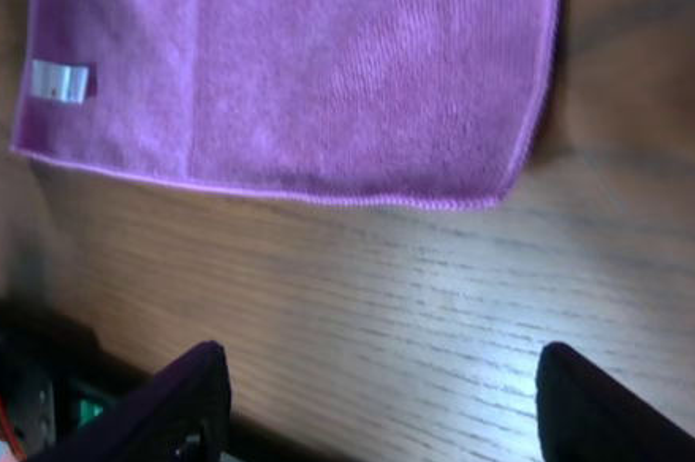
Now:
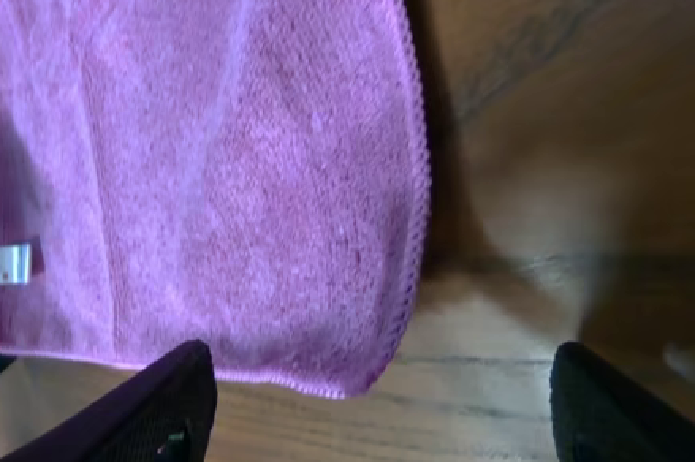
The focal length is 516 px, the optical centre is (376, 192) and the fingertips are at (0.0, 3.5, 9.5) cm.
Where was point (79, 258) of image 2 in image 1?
[150, 90]
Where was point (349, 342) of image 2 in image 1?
[462, 182]
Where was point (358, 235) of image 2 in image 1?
[469, 114]
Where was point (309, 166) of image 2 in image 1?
[438, 57]
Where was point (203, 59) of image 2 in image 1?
out of view
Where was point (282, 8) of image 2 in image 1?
out of view
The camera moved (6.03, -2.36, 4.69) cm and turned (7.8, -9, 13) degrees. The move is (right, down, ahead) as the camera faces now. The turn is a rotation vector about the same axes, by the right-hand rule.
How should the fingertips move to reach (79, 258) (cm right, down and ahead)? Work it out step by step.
Same point in image 1: (150, 90)
Lens distortion: small
With the camera's turn undone = (150, 90) rotated by (-7.8, 9, -13) degrees = (234, 205)
Parallax in x = 234 − 79 = 155 px
Pixels from centre = 234 − 376 = -142 px
Depth = (focal length × move right − pixels from centre × move ahead) ÷ parallax = (516 × 6.03 − (-142) × 4.69) ÷ 155 = (3111.48 − (-665.98)) ÷ 155 = 3777.46 ÷ 155 = 24.4 cm
Right of the camera ≈ -14.2 cm
Down from the camera ≈ 3.2 cm
From the fingertips = (right, down, depth) − fingertips = (-14.2, 3.2, 24.4) − (0.0, 3.5, 9.5) = (-14.2, -0.3, 14.9) cm
Would closing now pinch that exact spot? no
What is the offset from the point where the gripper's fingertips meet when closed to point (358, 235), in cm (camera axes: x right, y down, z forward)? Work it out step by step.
Same point in image 1: (469, 114)
Lens distortion: small
With the camera's turn undone = (469, 114) rotated by (-7.8, 9, -13) degrees = (540, 154)
Parallax in x = 540 − 358 = 182 px
Pixels from centre = 540 − 376 = 164 px
Depth = (focal length × move right − pixels from centre × move ahead) ÷ parallax = (516 × 6.03 − 164 × 4.69) ÷ 182 = (3111.48 − 769.16) ÷ 182 = 2342.32 ÷ 182 = 12.9 cm
Right of the camera = (x − centre x) × depth ÷ focal length = (358 − 376) × 12.9 ÷ 516 = -0.5 cm
Down from the camera = (y − centre y) × depth ÷ focal length = (235 − 192) × 12.9 ÷ 516 = 1.1 cm
From the fingertips = (right, down, depth) − fingertips = (-0.5, 1.1, 12.9) − (0.0, 3.5, 9.5) = (-0.5, -2.4, 3.4) cm
Would closing now pinch that exact spot? no
